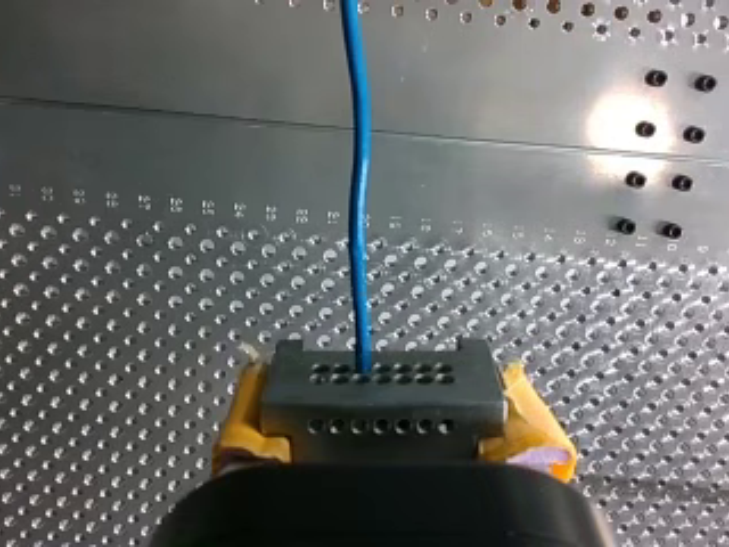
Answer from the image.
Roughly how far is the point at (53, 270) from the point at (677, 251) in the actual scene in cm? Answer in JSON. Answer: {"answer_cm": 40.6}
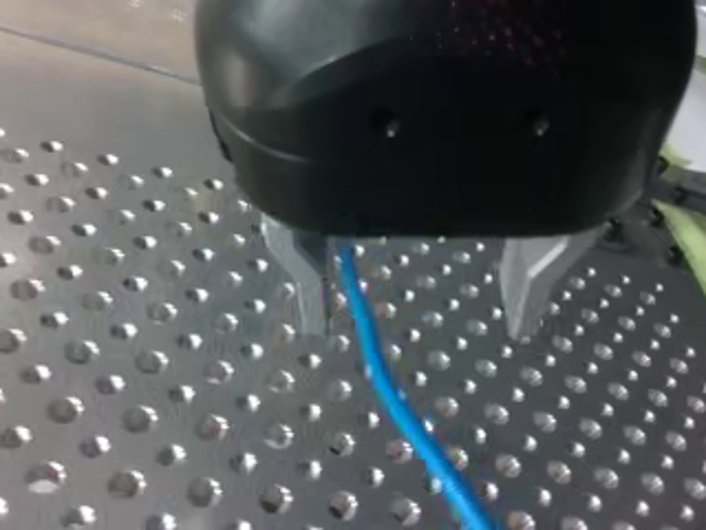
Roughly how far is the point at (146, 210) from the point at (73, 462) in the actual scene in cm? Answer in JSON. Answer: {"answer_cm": 10.2}
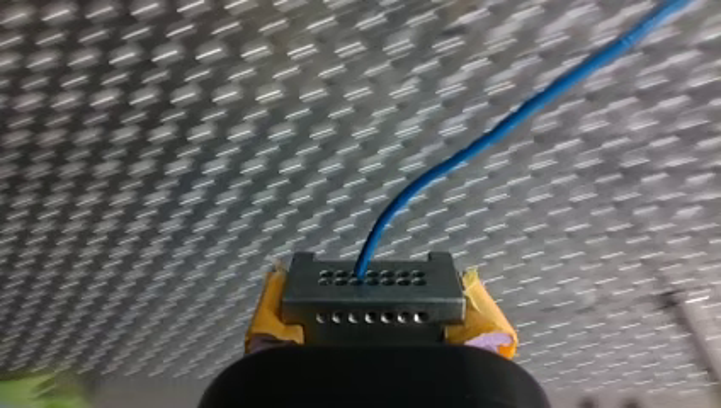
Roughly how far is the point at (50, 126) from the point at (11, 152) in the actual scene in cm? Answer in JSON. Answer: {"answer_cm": 3.3}
